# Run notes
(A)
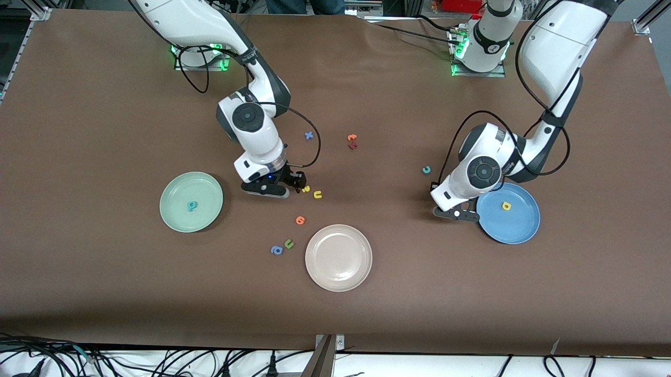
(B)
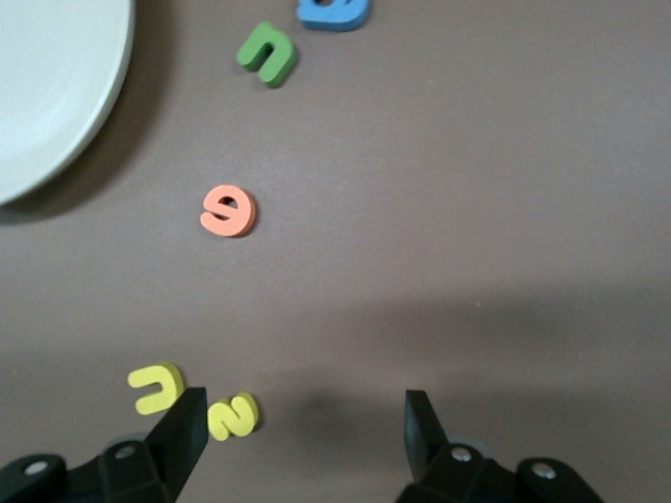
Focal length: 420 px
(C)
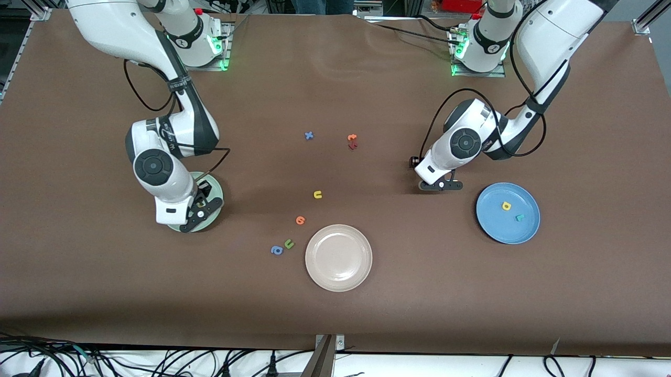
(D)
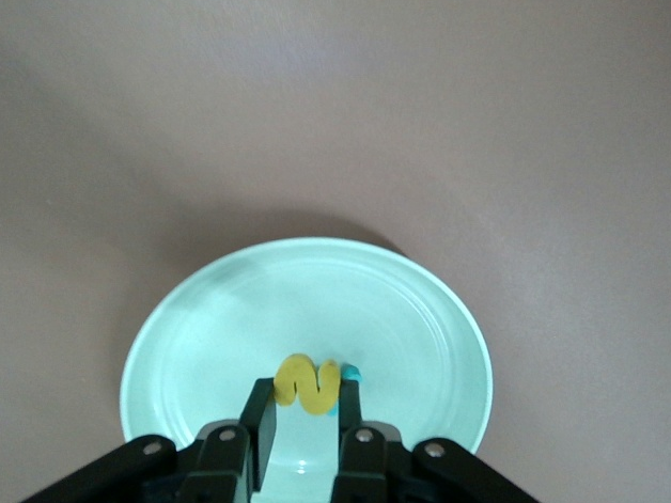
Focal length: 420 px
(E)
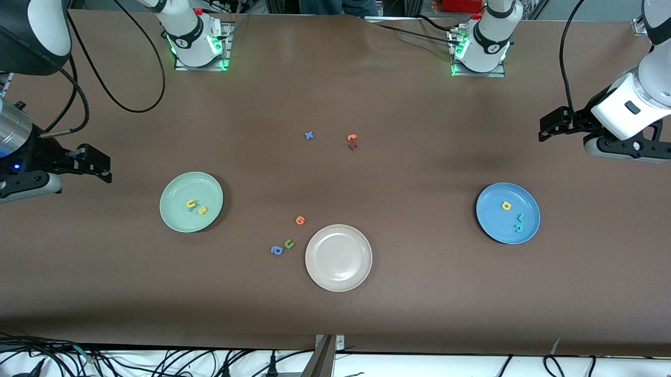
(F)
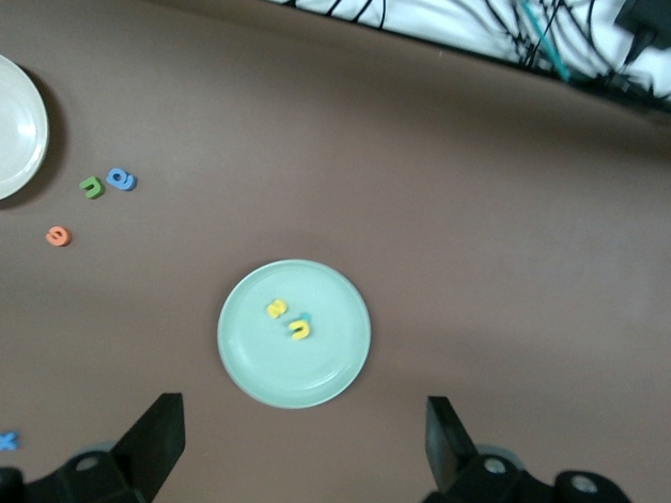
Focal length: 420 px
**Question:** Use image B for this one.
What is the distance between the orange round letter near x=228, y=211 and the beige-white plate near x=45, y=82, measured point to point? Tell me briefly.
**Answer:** Roughly 12.6 cm.

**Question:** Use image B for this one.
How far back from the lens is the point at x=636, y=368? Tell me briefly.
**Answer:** Maybe 19.3 cm.

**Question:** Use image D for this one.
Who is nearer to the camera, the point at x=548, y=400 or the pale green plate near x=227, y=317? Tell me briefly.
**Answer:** The pale green plate near x=227, y=317 sits closer.

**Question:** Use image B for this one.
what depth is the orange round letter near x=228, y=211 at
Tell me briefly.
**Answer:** The depth is 20.6 cm.

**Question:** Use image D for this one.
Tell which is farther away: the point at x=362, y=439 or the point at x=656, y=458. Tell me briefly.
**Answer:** The point at x=656, y=458, I'd say.

